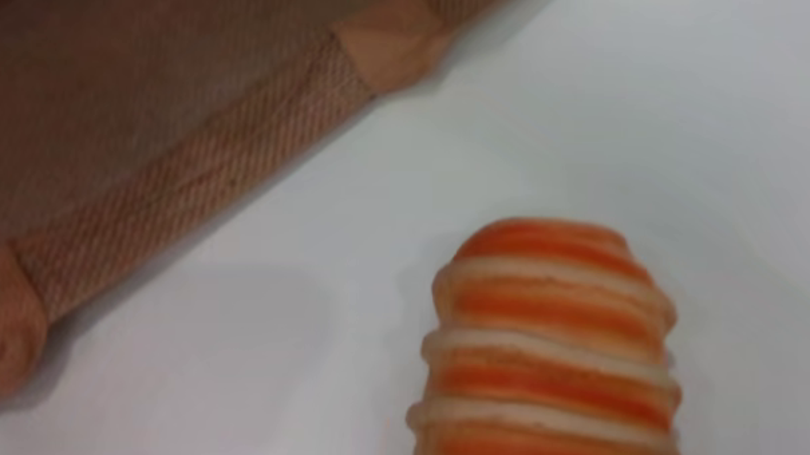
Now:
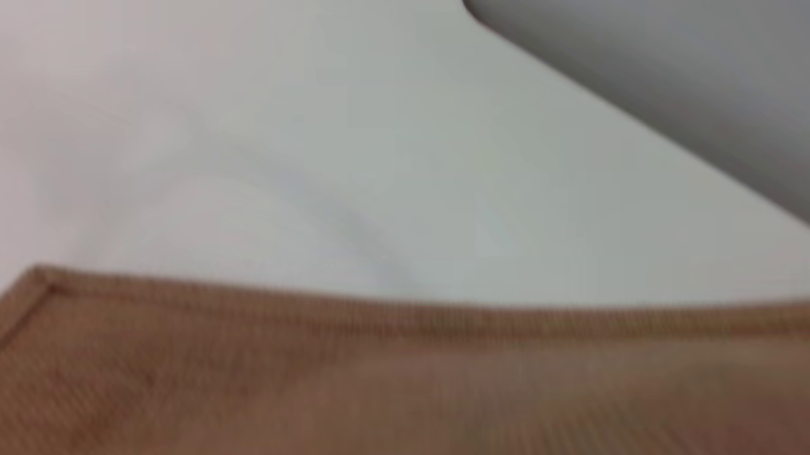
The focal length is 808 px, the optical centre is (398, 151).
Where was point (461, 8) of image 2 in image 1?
out of view
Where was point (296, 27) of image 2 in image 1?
out of view
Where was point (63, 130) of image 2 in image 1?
out of view
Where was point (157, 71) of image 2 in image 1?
out of view
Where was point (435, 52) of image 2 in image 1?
out of view
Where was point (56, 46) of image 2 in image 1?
out of view
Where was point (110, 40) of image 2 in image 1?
out of view
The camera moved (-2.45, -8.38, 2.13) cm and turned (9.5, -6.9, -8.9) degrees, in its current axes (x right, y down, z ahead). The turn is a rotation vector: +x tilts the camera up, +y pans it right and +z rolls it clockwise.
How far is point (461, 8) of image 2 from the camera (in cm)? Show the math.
In image 1: out of view, so can't triangulate
Depth by eye ≈ 48.5 cm
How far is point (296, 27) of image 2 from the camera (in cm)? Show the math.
In image 1: out of view, so can't triangulate
Depth by eye ≈ 47.6 cm
